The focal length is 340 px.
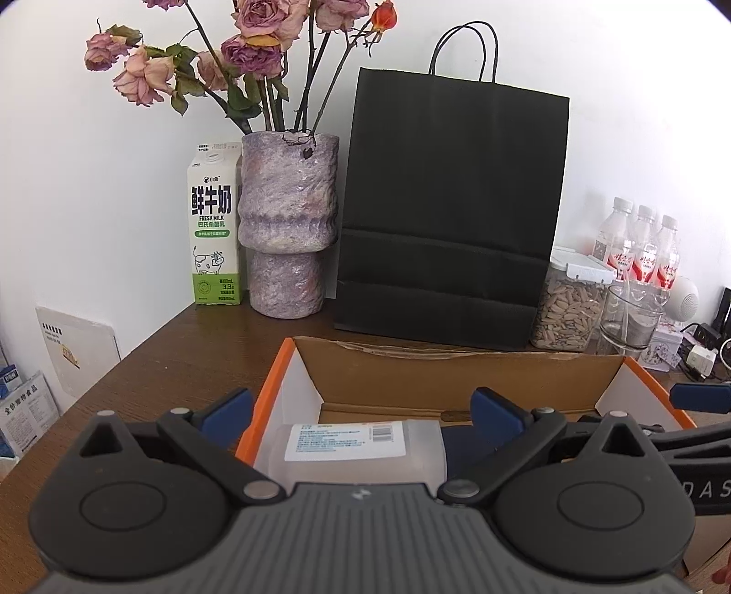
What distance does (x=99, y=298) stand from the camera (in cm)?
63.6

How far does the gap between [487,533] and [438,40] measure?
54.6cm

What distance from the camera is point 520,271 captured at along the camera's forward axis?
1.243ft

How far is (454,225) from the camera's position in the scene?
378 mm

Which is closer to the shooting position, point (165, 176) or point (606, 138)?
point (606, 138)

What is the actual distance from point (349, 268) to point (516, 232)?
8.11 inches

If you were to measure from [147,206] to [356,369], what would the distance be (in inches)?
21.10

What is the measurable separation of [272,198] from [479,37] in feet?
1.179

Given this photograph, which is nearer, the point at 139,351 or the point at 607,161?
the point at 139,351

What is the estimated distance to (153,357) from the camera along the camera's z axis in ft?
1.106

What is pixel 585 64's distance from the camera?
13.63 inches

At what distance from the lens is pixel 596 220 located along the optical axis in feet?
1.459

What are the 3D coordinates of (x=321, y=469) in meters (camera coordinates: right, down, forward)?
(-0.019, 0.075, 0.143)

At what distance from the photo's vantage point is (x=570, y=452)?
0.079 m

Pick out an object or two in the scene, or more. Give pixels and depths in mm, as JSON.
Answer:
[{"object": "black paper bag", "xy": [448, 205], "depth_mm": 371}, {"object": "table", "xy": [182, 347], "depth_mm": 365}]

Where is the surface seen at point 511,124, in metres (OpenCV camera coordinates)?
(0.169, -0.206, 0.322)

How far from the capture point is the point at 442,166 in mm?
357
